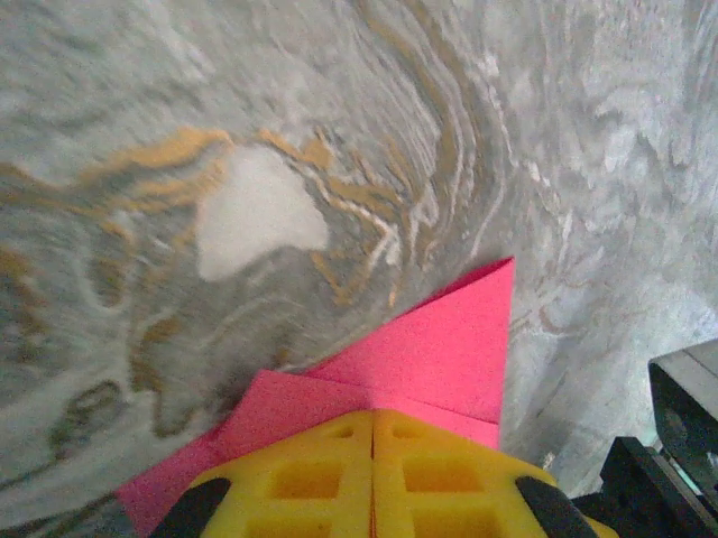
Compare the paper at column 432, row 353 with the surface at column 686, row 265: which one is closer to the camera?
The paper at column 432, row 353.
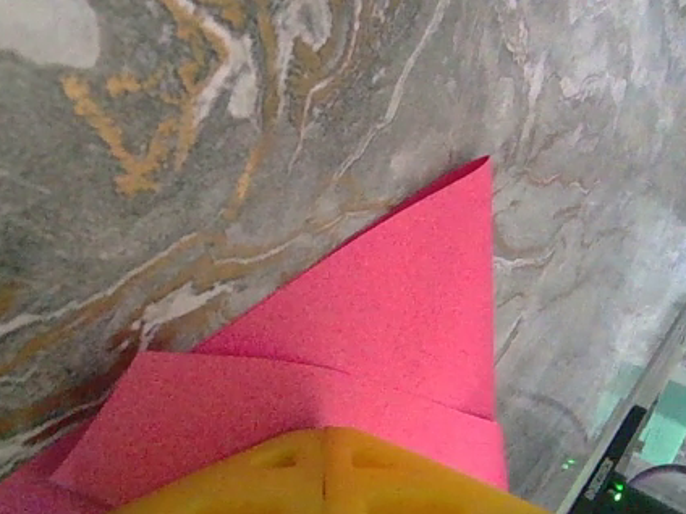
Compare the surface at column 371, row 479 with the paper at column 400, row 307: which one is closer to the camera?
The surface at column 371, row 479.
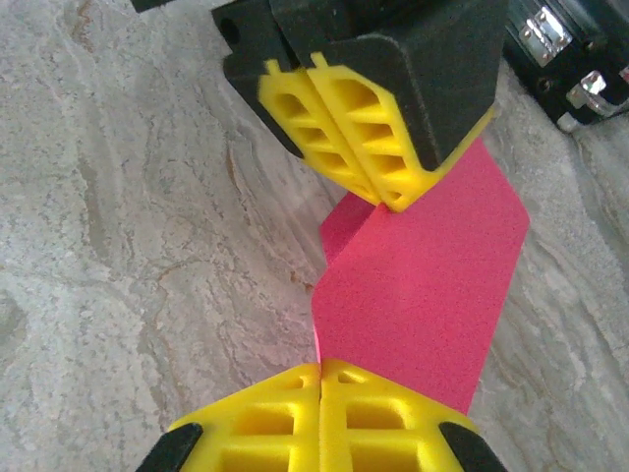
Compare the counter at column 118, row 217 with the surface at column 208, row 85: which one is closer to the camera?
The counter at column 118, row 217.
